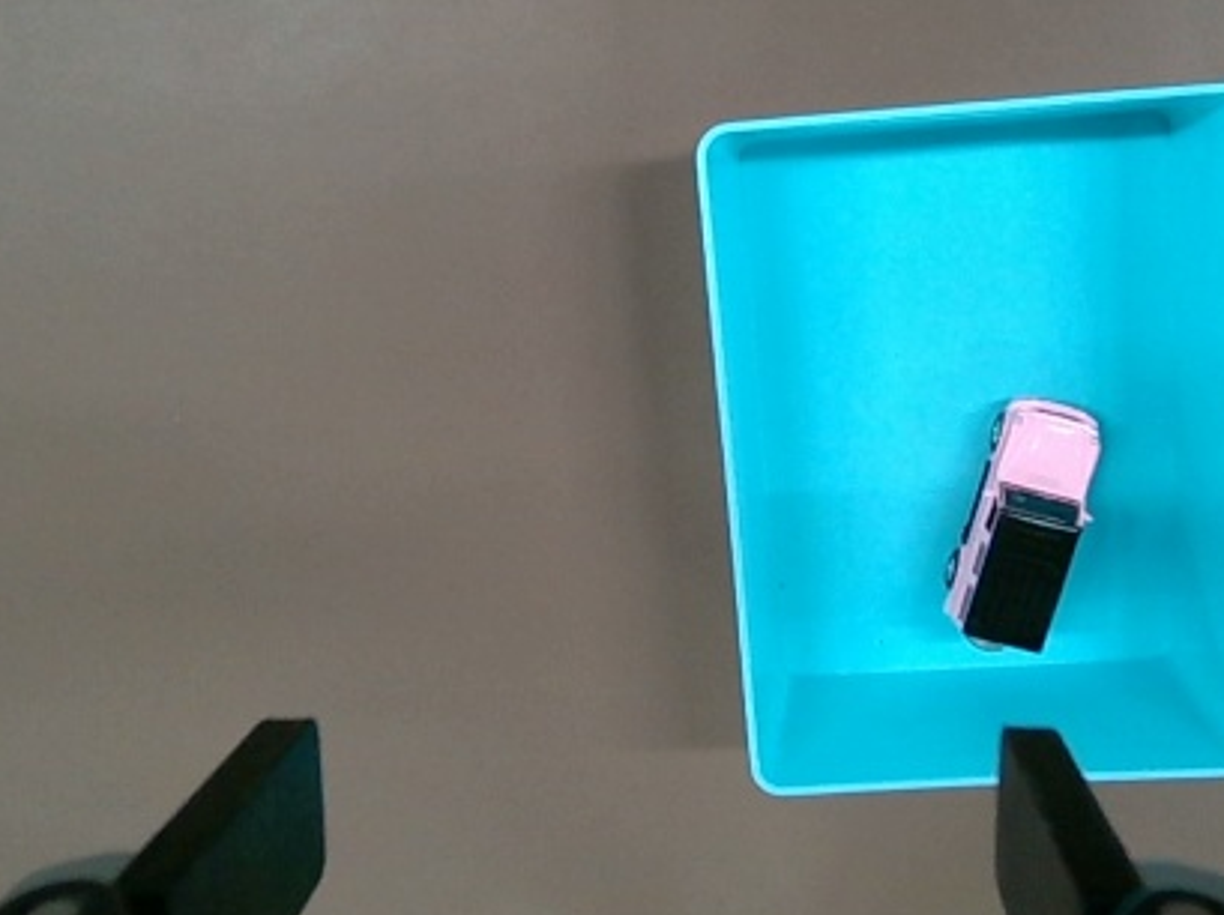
Edge to edge, the pink jeep toy located at (1010, 566) spans fifty-two millimetres.
The pink jeep toy located at (1010, 566) sits five hundred seventy millimetres from the camera.
Judging from the image, the pink jeep toy located at (1010, 566) is about one hundred twenty-six millimetres long.
